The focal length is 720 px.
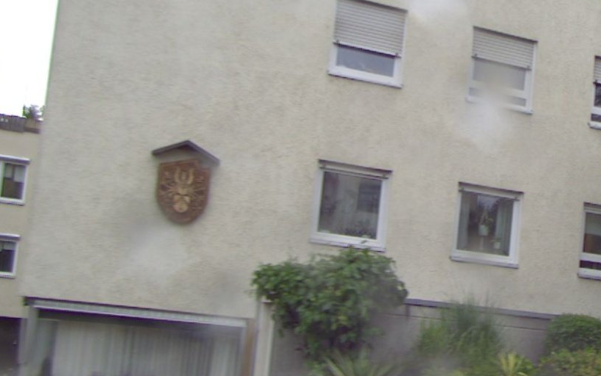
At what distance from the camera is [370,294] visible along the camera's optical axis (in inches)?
334

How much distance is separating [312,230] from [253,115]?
76.1 inches

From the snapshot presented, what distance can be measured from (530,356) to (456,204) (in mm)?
4009

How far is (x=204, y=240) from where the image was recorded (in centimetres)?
1151

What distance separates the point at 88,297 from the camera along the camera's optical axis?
11.3m

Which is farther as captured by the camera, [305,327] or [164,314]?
[164,314]

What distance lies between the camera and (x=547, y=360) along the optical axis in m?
7.76

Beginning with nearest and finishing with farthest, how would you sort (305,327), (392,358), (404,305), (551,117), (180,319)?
(392,358) → (305,327) → (404,305) → (180,319) → (551,117)

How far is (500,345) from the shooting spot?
306 inches

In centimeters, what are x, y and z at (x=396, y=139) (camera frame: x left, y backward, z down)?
(-159, -1204, -77)

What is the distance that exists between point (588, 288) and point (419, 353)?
19.0ft

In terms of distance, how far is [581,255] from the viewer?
1368 centimetres

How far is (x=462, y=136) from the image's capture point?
40.0 feet

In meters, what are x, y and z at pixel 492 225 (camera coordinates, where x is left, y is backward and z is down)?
(-3.38, -12.45, 0.60)

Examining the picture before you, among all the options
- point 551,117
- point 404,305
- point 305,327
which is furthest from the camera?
point 551,117

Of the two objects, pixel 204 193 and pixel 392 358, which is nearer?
pixel 392 358

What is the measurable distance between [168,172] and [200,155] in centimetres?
54

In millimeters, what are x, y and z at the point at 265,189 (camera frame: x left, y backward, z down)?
(510, -11696, 33)

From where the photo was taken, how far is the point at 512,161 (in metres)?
12.2

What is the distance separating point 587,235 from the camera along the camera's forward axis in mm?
14024

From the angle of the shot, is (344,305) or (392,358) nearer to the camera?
(392,358)

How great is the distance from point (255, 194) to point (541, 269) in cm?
499

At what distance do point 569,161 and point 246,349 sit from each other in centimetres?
635
